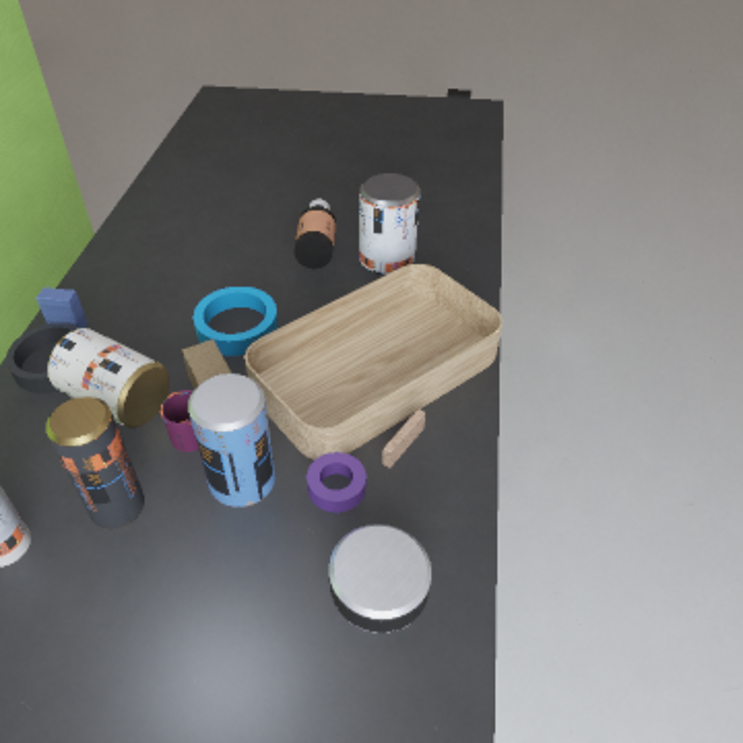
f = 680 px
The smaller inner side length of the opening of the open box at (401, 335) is 0.147 meters.
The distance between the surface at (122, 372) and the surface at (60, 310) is 0.182 meters.
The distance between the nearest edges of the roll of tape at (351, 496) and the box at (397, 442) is 0.025 meters.
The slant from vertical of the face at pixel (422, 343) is 90 degrees.
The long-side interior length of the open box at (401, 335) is 0.263 meters.
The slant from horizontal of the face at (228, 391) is 0 degrees.
